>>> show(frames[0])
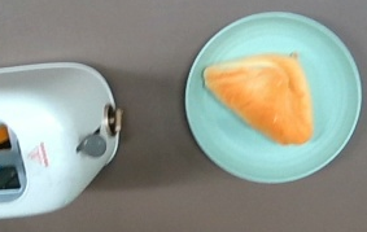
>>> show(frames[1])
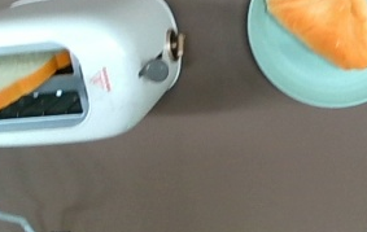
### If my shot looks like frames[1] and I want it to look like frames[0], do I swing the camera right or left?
right

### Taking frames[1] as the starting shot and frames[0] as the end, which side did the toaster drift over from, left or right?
right

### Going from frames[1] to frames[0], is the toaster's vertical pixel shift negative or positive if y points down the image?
positive

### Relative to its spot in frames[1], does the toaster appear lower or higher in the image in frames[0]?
lower

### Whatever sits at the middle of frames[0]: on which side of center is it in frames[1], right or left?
right

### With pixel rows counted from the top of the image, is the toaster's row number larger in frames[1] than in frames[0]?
no

